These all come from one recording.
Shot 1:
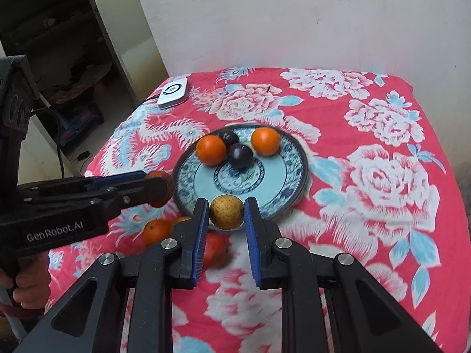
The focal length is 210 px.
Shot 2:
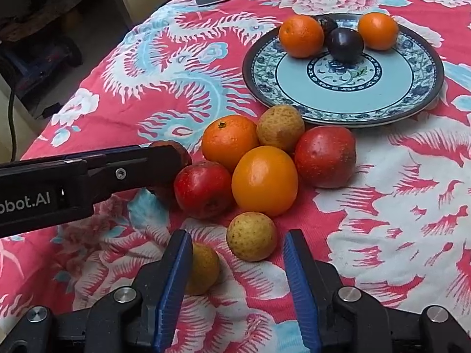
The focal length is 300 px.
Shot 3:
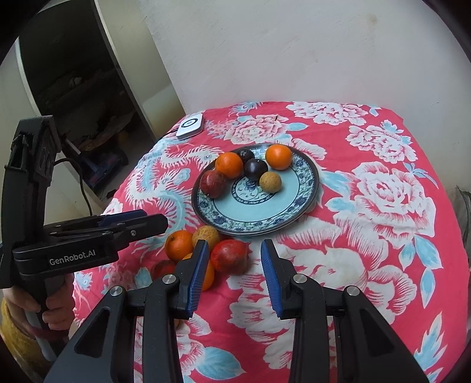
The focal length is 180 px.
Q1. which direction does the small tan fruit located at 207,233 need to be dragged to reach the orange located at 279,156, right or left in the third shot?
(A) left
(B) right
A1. B

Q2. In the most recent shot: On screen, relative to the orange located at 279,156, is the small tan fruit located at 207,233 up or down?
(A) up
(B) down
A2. B

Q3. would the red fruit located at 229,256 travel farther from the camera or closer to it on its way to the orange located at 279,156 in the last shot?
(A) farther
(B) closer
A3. A

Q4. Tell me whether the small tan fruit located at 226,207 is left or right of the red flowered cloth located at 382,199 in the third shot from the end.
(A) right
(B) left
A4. B

